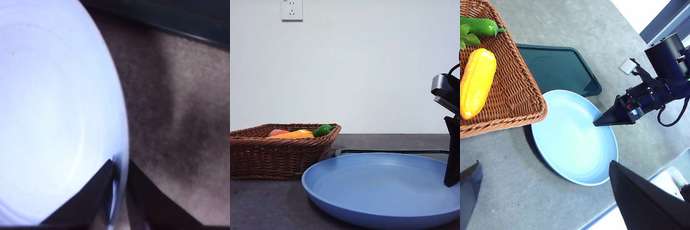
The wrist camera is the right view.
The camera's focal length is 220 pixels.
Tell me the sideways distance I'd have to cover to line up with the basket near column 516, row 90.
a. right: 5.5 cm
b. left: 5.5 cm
b
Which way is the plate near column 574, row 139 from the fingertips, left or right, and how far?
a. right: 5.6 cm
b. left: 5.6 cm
a
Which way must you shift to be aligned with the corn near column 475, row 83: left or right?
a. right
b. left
b
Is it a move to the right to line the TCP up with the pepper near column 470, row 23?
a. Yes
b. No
b
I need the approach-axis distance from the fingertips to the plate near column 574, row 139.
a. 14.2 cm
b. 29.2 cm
b
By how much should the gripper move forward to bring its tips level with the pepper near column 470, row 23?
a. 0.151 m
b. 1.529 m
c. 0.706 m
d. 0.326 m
d
